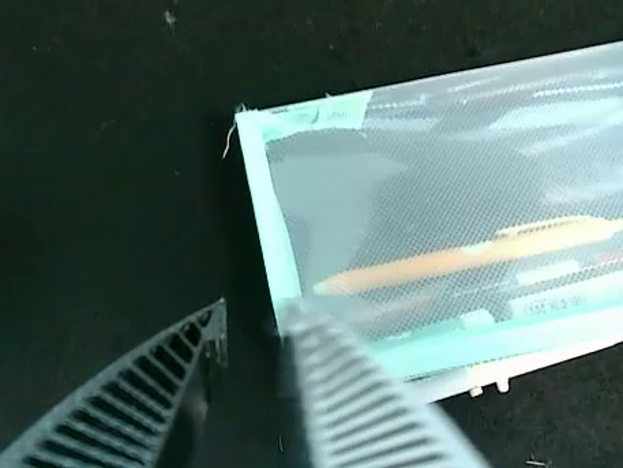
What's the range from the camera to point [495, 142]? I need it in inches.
Around 10.7 inches.
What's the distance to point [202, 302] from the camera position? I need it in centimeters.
Roughly 26.8 centimeters.
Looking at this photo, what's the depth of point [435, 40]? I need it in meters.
Close to 0.288 meters.
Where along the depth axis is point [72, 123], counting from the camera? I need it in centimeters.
28.5 centimeters, roughly.
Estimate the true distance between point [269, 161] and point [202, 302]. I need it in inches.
I'd say 2.7 inches.
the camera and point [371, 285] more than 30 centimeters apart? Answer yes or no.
no
